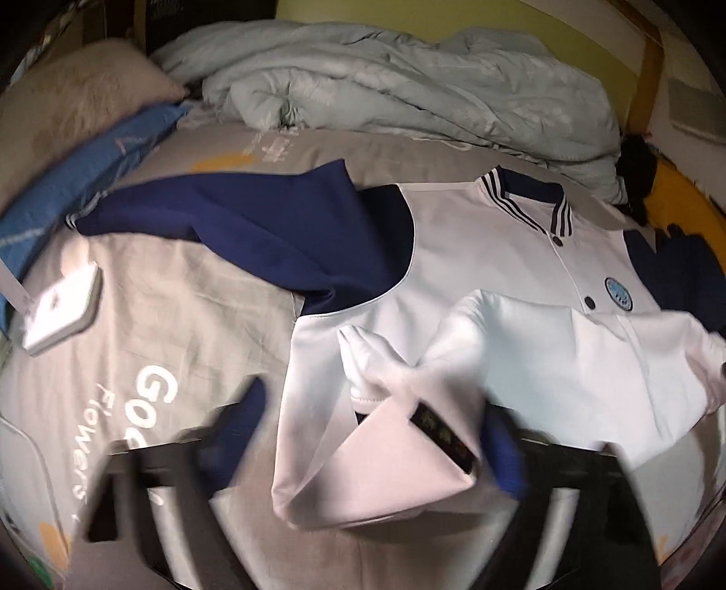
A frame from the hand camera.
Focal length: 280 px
The nearer to the camera, of the spot at pixel (415, 208) and the spot at pixel (177, 295), is the spot at pixel (177, 295).
The real-world distance between the spot at pixel (415, 208) and the spot at pixel (567, 187) is approximately 47.1 cm.
In the real scene, the spot at pixel (249, 494) and the spot at pixel (371, 531) are separated by 7.2 cm, point to point.
Seen from the camera, of the spot at pixel (567, 187) and the spot at pixel (249, 494) the further one is the spot at pixel (567, 187).
Of the spot at pixel (515, 182) and the spot at pixel (249, 291), the one nearer the lens is the spot at pixel (249, 291).
Measured from the camera, the spot at pixel (371, 531) is 11.6 cm away.
